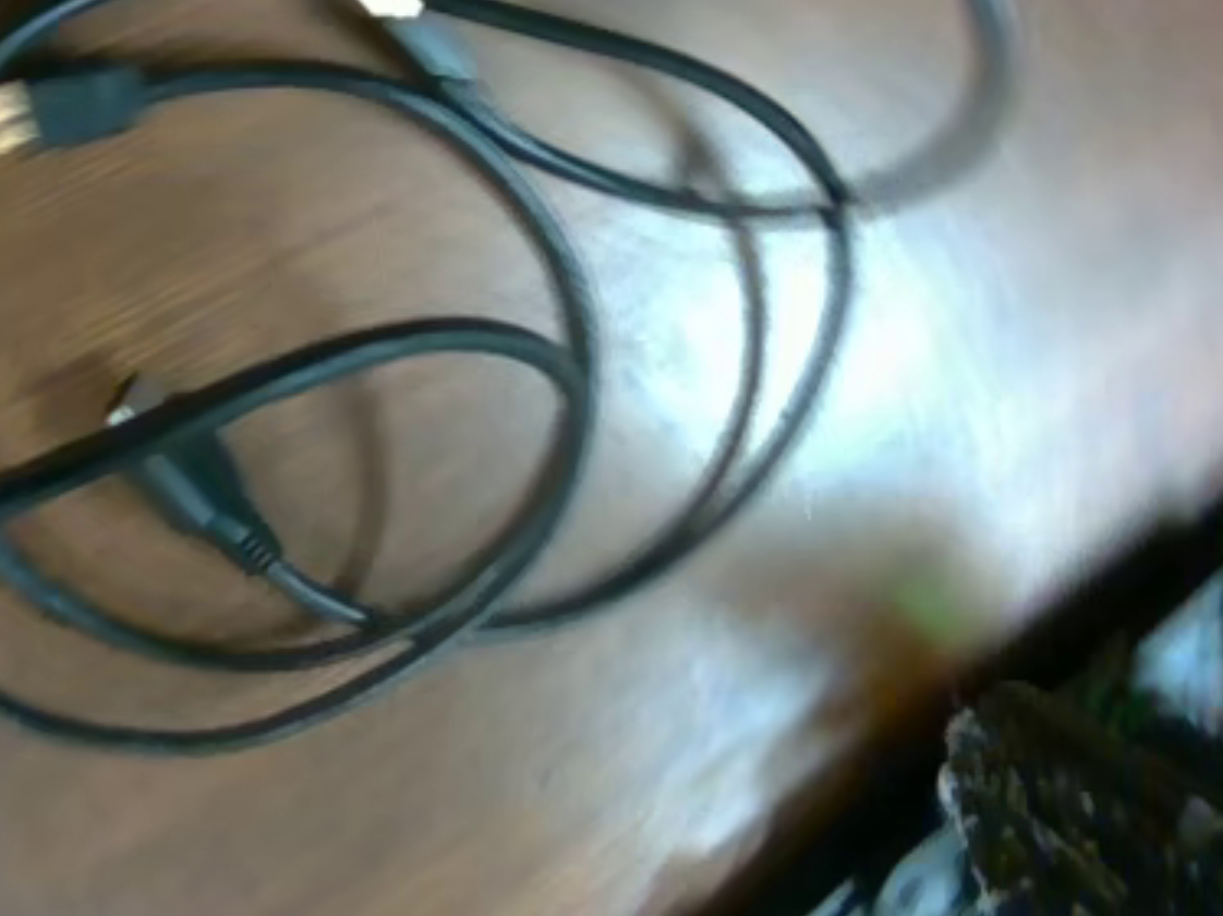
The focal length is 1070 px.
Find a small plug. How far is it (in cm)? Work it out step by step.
Location: (67, 106)
Edges: (47, 66), (59, 150)
Size in the image = √((59 - 47)² + (150 - 66)²) = 85 px
Actual size ≈ 1.6 cm
Depth = focal length · actual size / size in the image = 1070 · 1.6 / 85 = 20.1 cm
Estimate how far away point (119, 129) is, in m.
0.20
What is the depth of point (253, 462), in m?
0.24
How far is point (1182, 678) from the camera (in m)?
0.35
